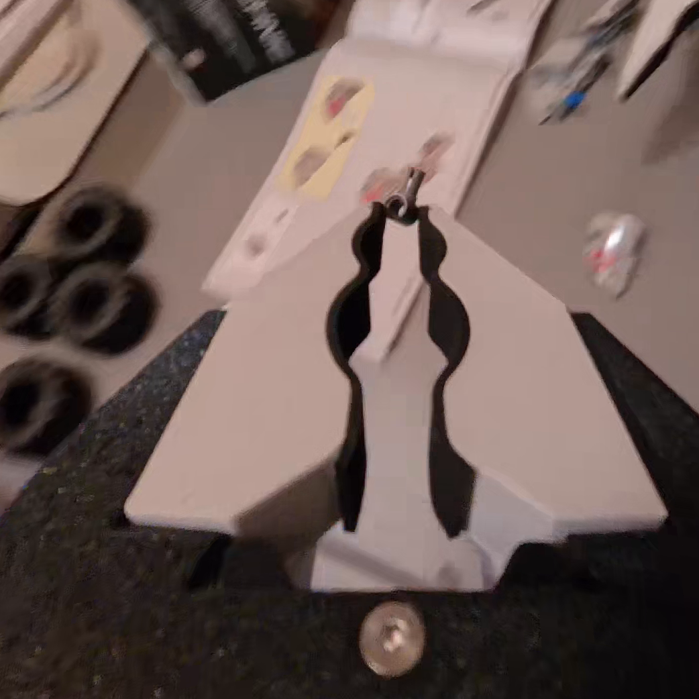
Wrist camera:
The front-to-back separation from the surface at 158,449 back to the surface at 144,315 is 0.260 m.
The real-world distance between the surface at 144,315 and the surface at 158,449 is approximately 0.279 m.
The distance from the camera to the surface at 95,129 is 0.401 m.
By my estimate, the surface at 174,420 is 0.081 m from the camera.
